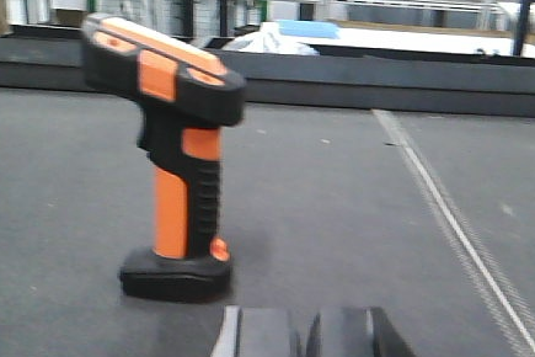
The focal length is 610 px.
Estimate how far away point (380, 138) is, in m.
0.860
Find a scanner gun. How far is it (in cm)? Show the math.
Position in the image: (167, 158)
Edge pixels: (163, 35), (163, 299)
Size in pixels = 299 - 35 = 264 px
Real size ~ 18.0 cm
Depth = focal length * real size / size in pixels = 610 * 18.0 / 264 = 41.6 cm
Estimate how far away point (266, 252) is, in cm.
51.3
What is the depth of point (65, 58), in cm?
99.6
